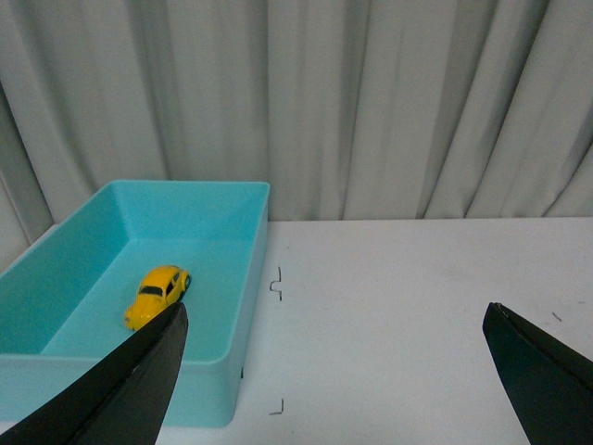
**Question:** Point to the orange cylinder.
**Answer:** Not found

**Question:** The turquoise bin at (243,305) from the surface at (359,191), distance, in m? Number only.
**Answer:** 0.295

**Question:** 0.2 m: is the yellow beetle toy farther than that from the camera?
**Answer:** Yep

